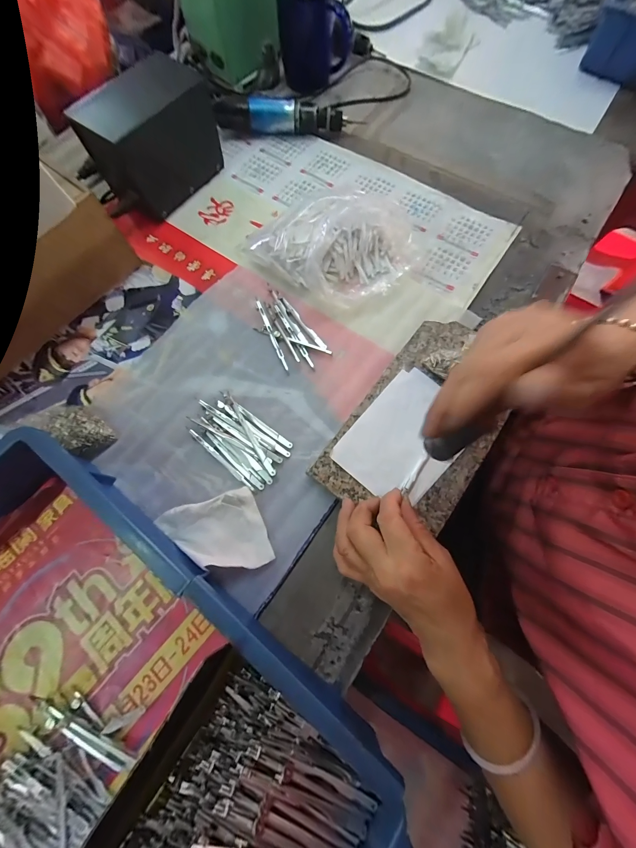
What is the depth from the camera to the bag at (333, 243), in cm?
39.2
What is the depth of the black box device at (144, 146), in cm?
41.4
